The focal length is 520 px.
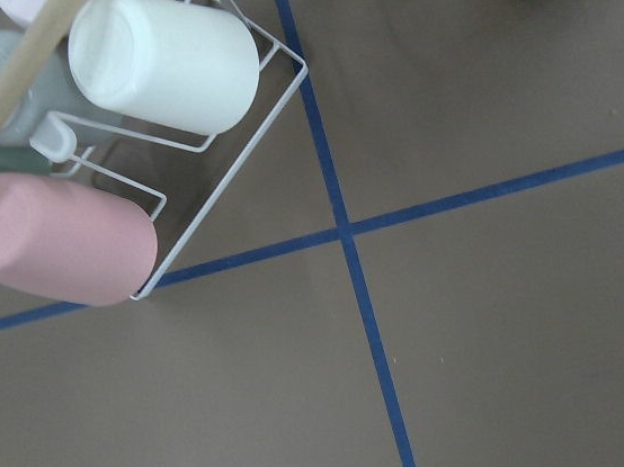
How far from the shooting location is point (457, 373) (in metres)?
0.391

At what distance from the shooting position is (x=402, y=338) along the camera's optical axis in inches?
15.55

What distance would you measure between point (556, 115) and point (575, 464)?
25.6 centimetres

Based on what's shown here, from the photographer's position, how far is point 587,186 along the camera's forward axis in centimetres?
37.6

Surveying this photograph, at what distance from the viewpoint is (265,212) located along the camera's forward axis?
40.4 cm

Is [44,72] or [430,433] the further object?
[430,433]

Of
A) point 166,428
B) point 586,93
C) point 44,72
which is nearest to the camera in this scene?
point 44,72

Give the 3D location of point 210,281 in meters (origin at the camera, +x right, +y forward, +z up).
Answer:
(-0.080, 0.411, -0.038)

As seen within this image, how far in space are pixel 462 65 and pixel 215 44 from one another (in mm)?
192

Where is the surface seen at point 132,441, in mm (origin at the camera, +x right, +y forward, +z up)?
(-146, 423, -170)

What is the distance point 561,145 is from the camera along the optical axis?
1.237 feet

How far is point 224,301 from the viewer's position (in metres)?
0.410

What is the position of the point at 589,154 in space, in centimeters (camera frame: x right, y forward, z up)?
(19.8, 37.5, 5.6)

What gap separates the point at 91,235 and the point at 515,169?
0.289 meters

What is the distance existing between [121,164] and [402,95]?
225 mm

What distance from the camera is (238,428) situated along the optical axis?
41.2 cm

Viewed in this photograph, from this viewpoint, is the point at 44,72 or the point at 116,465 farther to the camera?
the point at 116,465

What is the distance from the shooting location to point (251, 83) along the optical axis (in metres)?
0.306

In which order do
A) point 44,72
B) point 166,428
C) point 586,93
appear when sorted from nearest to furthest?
1. point 44,72
2. point 586,93
3. point 166,428

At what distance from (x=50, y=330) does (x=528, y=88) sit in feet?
1.367

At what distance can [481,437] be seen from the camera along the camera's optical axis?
391mm

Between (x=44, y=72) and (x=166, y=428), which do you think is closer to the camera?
(x=44, y=72)

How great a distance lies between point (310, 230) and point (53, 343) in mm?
232
